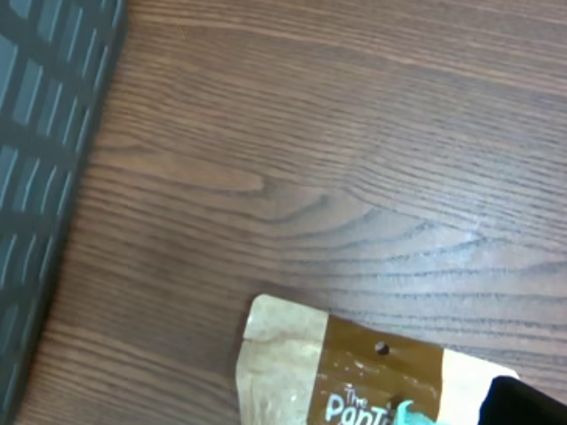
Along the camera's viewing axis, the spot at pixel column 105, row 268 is 308 millimeters out.
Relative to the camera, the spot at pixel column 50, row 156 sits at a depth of 235 millimeters.
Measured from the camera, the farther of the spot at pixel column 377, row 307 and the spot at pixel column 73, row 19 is the spot at pixel column 377, row 307.
